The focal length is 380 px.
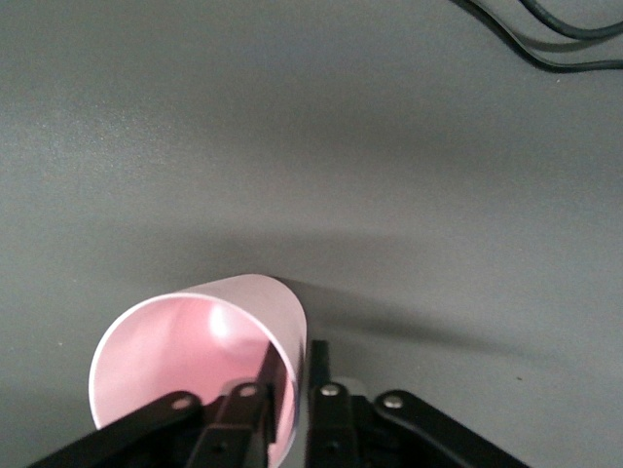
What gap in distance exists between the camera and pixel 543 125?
0.186 metres

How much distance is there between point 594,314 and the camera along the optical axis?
7.46 inches

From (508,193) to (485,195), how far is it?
1.1cm

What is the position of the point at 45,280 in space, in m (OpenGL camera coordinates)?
(-0.164, -0.027, -0.227)

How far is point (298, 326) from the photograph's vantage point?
0.171 m

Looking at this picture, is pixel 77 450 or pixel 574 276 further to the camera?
pixel 574 276

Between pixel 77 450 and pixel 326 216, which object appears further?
pixel 326 216

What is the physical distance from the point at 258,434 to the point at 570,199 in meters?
0.182

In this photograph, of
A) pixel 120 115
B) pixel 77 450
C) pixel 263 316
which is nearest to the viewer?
pixel 77 450

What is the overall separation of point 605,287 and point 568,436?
0.081m

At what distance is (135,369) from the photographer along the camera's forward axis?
0.491 ft

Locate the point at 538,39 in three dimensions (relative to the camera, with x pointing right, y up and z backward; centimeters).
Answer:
(11.1, 9.6, -18.4)

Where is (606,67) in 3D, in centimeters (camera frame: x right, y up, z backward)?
(14.1, 8.1, -18.0)

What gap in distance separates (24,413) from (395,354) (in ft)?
0.767

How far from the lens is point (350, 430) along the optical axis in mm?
93

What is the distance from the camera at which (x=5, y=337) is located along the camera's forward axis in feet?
0.766

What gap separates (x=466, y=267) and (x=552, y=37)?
0.395ft

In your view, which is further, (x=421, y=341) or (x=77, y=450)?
(x=421, y=341)

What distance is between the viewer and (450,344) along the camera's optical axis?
200 millimetres

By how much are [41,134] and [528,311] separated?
0.952 feet

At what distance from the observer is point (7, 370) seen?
23.5cm

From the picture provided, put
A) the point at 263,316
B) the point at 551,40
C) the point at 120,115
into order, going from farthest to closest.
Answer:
the point at 120,115 > the point at 551,40 > the point at 263,316

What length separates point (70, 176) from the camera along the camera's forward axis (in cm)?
22.0
